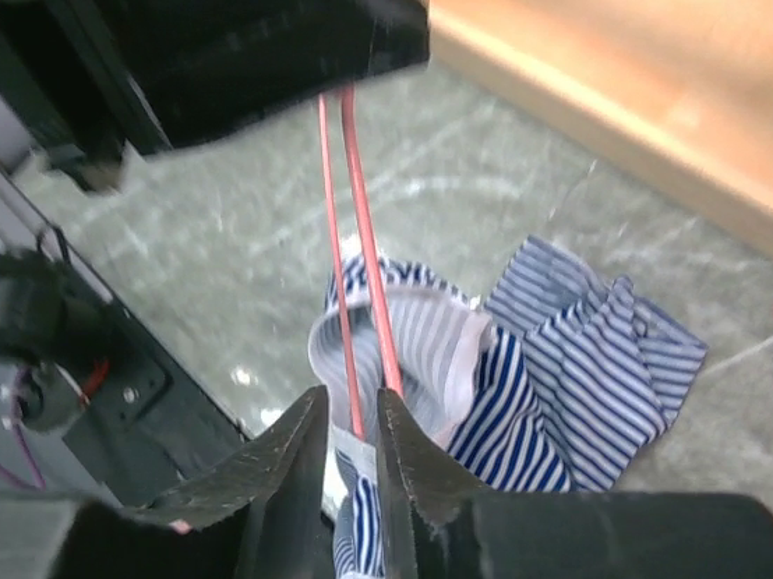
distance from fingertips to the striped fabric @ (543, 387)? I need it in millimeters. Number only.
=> 281
